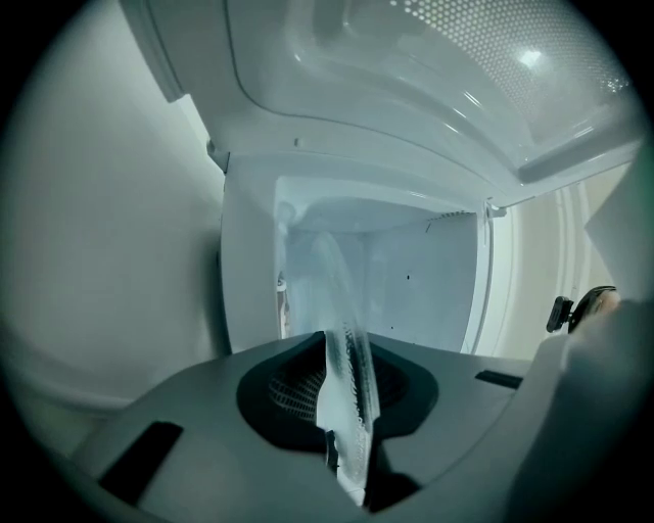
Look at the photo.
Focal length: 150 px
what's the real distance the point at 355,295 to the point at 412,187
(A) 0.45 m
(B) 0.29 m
(B) 0.29 m
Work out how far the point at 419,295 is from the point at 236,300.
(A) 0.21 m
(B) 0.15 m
(A) 0.21 m
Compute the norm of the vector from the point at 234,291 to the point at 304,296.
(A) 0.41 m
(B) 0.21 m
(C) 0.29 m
(B) 0.21 m
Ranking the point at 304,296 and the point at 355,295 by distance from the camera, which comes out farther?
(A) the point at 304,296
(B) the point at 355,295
(B) the point at 355,295
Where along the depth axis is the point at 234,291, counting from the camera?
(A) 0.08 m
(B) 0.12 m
(A) 0.08 m
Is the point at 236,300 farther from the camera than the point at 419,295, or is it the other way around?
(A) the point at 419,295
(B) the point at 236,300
(A) the point at 419,295
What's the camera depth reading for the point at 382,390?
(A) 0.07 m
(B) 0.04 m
(A) 0.07 m
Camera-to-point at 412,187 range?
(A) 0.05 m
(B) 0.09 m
(B) 0.09 m
